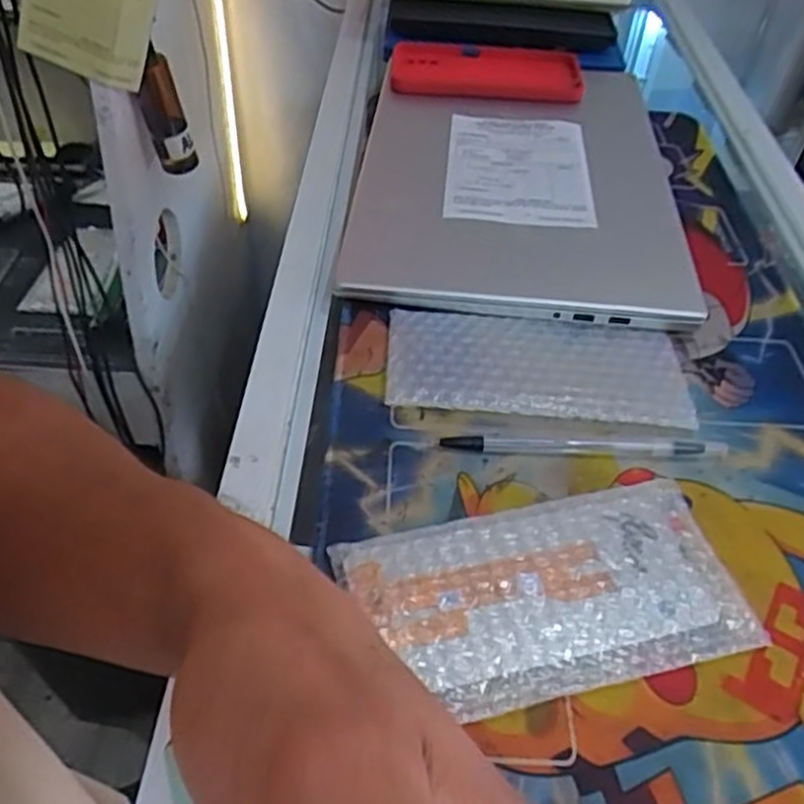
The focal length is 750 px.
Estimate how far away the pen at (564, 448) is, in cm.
38.8
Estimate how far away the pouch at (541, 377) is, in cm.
42.5
